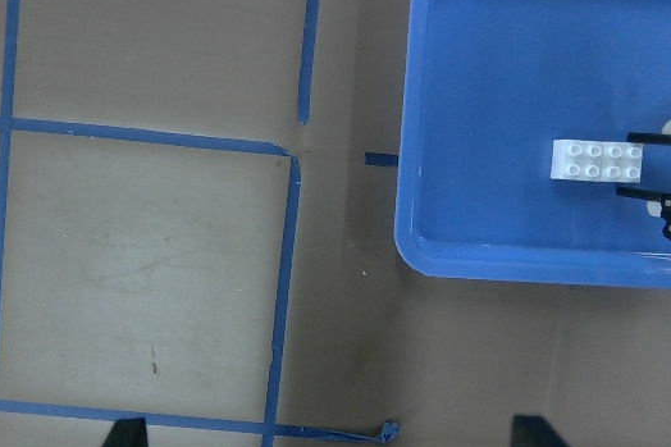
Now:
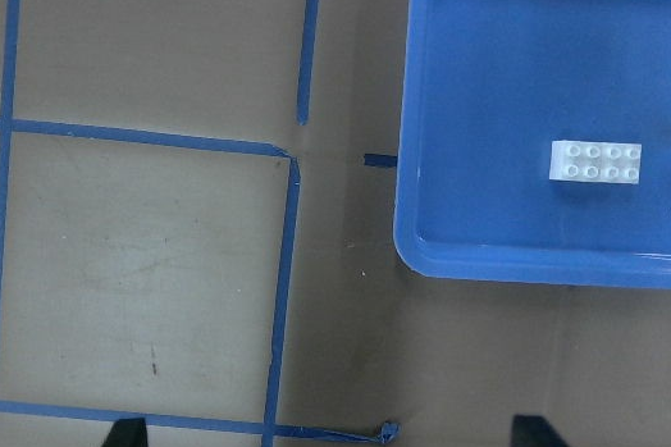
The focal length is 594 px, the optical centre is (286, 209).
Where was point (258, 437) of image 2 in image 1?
[258, 437]
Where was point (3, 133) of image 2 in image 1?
[3, 132]
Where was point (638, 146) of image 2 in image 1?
[639, 145]
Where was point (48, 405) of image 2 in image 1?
[48, 404]
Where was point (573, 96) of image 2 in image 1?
[574, 95]
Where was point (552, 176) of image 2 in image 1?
[553, 175]
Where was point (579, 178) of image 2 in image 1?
[580, 177]
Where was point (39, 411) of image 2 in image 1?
[39, 411]
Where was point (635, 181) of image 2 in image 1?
[637, 180]
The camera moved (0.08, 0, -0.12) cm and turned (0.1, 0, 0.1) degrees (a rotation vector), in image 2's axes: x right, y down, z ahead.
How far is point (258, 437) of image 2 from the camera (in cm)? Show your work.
Same point in image 1: (258, 437)
Lens distortion: small
Corrected for the turn = (258, 437) rotated by (-0.1, 0, -0.1) degrees = (258, 438)
Disparity in y = 438 - 437 = 1 px, too small to triangulate
Estimated depth ~ 51.3 cm
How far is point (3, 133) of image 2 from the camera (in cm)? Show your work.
Same point in image 1: (3, 132)
Lens distortion: small
Corrected for the turn = (3, 132) rotated by (-0.1, 0, -0.1) degrees = (3, 134)
Disparity in y = 134 - 133 = 1 px, too small to triangulate
Estimated depth ~ 49.0 cm
